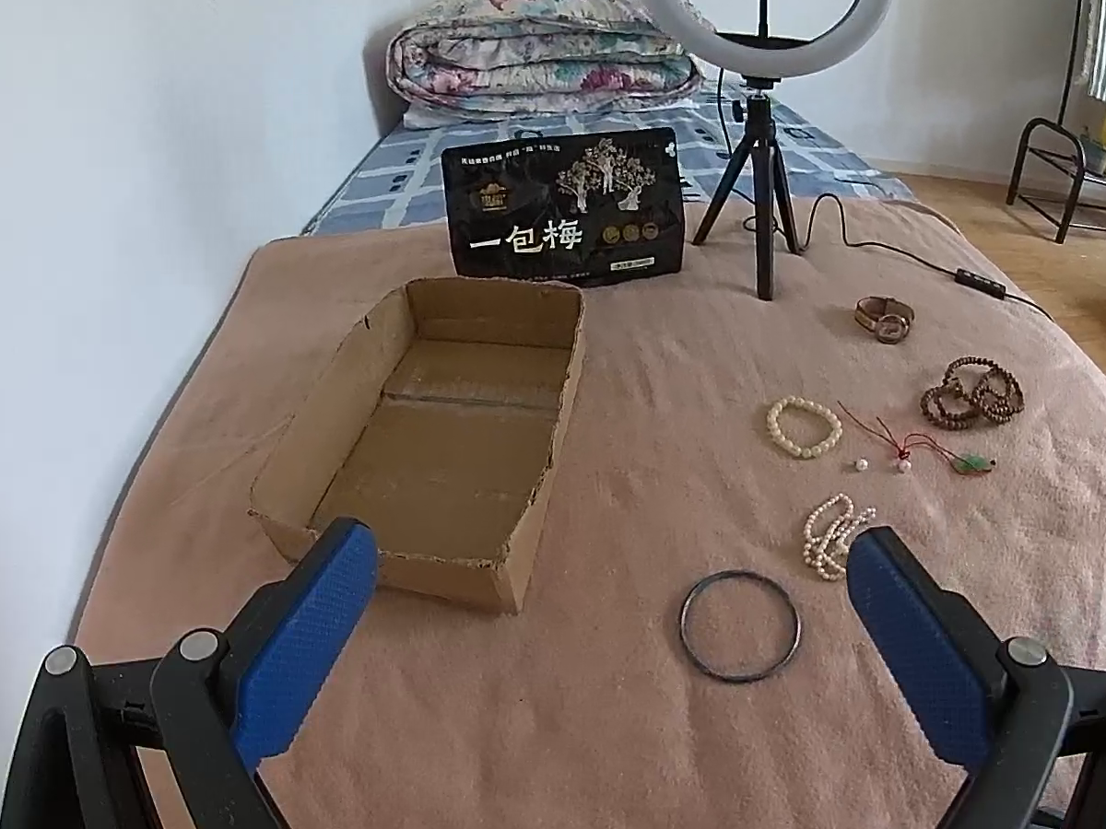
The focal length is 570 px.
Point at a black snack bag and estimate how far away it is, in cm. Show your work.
Position in the image: (569, 206)
Edge pixels: (448, 219), (682, 202)
Apparent size = sqrt((682 - 448)**2 + (219 - 202)**2) = 235 px
Real size ~ 23.5 cm
Depth = focal length * real size / apparent size = 570 * 23.5 / 235 = 57.0 cm
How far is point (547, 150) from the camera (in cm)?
52.3
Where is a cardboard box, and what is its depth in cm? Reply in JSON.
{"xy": [430, 430], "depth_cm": 41.0}
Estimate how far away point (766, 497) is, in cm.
36.3
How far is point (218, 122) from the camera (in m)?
0.518
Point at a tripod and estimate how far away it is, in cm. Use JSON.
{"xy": [758, 144], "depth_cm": 52.9}
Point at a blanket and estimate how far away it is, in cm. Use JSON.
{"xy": [554, 44], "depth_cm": 111.0}
